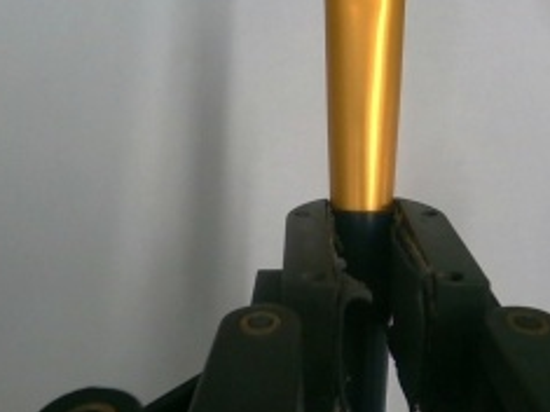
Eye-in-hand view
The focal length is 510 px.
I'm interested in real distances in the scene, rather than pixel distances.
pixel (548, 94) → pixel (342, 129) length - 18.7 centimetres
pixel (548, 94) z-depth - 22.7 centimetres
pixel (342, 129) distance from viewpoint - 8.5 centimetres
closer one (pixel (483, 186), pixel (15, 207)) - pixel (15, 207)
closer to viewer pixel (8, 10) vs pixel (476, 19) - pixel (8, 10)
